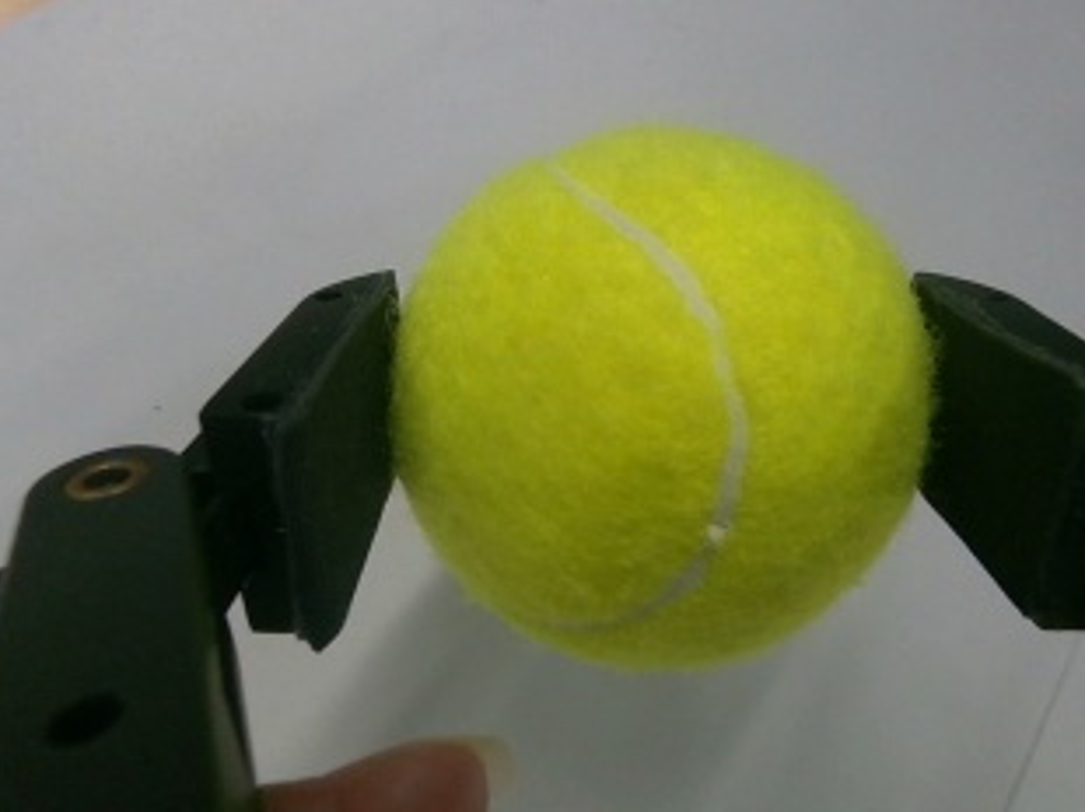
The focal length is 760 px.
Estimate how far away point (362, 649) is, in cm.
14.7
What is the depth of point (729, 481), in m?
0.063
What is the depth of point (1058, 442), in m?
0.078
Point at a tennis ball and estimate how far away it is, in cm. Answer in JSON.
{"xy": [659, 404], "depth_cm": 6.1}
